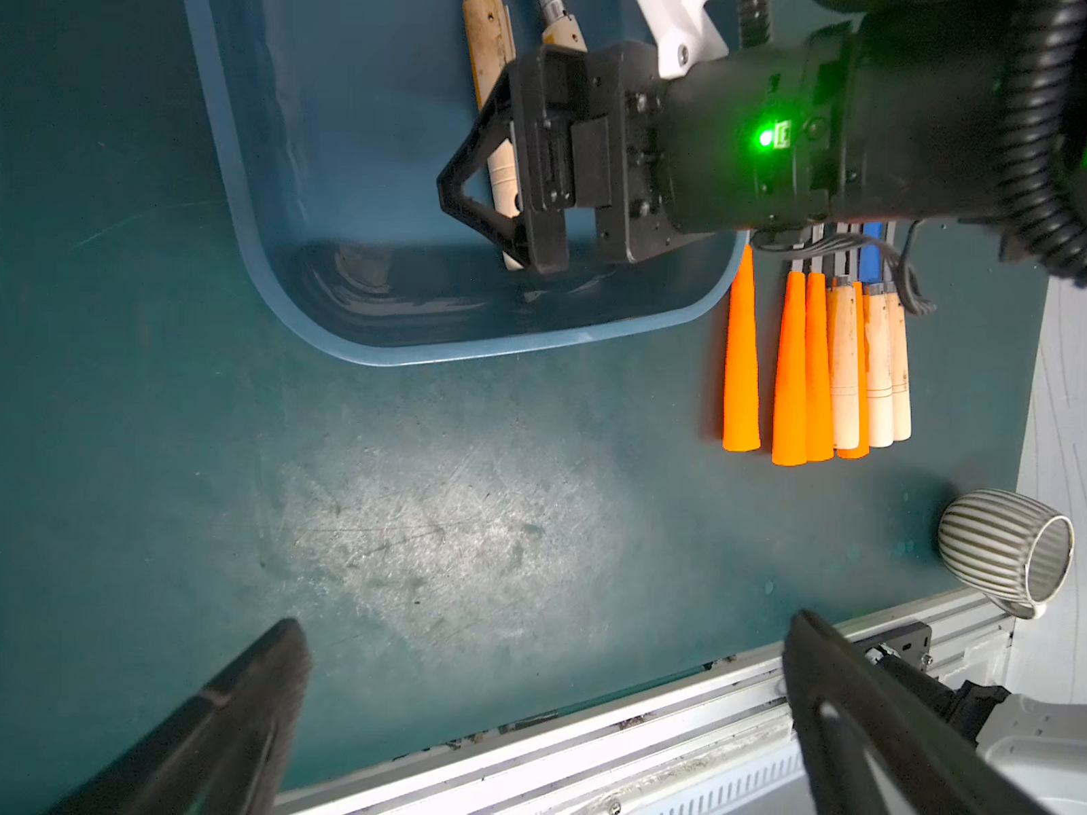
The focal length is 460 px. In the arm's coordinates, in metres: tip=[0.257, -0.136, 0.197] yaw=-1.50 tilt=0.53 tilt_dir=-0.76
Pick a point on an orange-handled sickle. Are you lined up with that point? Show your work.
Orange-handled sickle: at (742, 439)
Spot straight below the gripper: (403, 451)
Offset right in the picture ~ 0.247 m
Offset up in the picture ~ -0.010 m (measured parallel to the ground, though from here the point appears above the landing spot)
Picture right, in the arm's axes = (cos(yaw), sin(yaw)) = (cos(-1.50), sin(-1.50)) = (0.071, -0.997)
Picture up, in the arm's axes = (-sin(yaw), cos(yaw)) = (0.997, 0.071)
Move = offset right * picture right + offset up * picture up = 0.247 * (0.071, -0.997) + (-0.010) * (0.997, 0.071) = (0.008, -0.247) m
Target = tip + move = (0.257, -0.136) + (0.008, -0.247) = (0.265, -0.383) m
Distance to move = sqrt(0.008**2 + (-0.247)**2) = 0.247 m
Lined up (within 0.02 m)? 0.247 >= 0.02, so no
